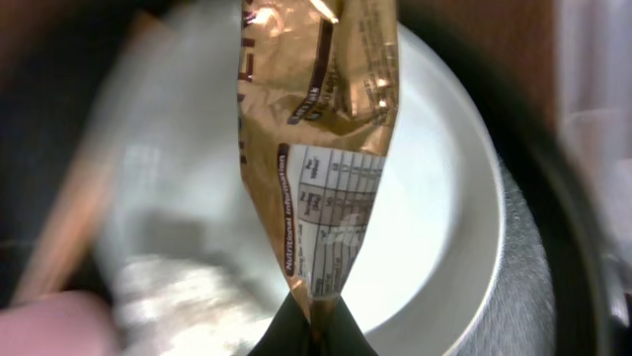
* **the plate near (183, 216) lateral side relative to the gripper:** left
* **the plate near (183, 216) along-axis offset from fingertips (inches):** 3.1
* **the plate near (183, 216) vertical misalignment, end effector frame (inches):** 0.8 down
